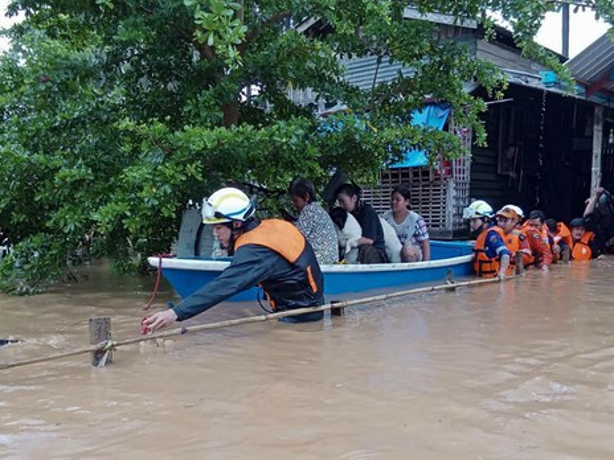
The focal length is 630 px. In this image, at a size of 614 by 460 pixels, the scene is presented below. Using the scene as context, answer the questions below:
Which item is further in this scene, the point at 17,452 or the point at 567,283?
the point at 567,283

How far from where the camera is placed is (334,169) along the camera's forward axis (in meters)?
8.65

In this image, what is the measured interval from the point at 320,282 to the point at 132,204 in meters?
2.08

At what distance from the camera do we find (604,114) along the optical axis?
1294 centimetres

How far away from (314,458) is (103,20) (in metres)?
5.68

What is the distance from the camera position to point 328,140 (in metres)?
7.23

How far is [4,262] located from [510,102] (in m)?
11.2

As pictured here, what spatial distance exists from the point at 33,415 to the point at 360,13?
5.38 meters

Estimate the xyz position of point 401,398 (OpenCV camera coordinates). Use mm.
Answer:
(533, 950, 3543)

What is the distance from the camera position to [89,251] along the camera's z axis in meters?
8.56

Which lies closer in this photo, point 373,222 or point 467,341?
point 467,341

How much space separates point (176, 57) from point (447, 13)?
3.49 m

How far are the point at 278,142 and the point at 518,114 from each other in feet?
32.9

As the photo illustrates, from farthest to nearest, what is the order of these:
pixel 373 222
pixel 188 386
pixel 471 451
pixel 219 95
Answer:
pixel 373 222
pixel 219 95
pixel 188 386
pixel 471 451

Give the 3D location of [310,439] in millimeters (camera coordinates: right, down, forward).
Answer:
(16, 987, 2965)

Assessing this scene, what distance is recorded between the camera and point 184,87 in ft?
24.5

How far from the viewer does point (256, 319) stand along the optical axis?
4.82 metres

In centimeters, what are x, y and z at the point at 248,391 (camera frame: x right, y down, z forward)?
(-35, 96, 375)

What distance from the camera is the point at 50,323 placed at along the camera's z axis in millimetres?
6186

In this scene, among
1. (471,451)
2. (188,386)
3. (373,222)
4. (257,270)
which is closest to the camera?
(471,451)

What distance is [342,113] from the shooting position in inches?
294

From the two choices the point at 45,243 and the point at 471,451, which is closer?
the point at 471,451

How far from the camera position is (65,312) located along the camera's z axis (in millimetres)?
6784
